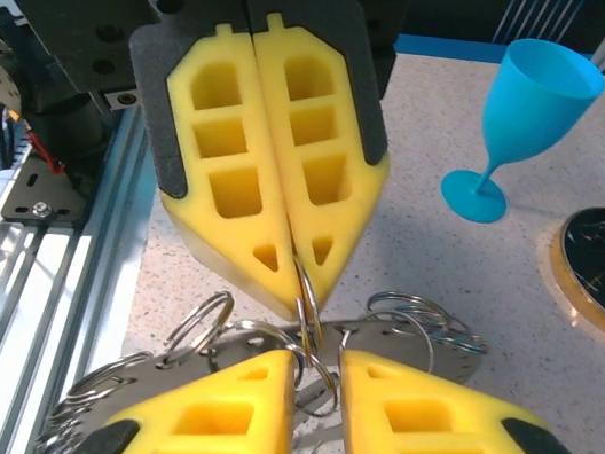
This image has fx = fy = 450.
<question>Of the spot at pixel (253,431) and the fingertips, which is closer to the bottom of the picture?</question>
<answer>the spot at pixel (253,431)</answer>
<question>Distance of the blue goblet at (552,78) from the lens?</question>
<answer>404 millimetres</answer>
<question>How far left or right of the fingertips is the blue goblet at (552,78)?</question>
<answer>216 millimetres right</answer>
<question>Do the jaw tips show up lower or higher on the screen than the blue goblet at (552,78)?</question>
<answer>lower</answer>
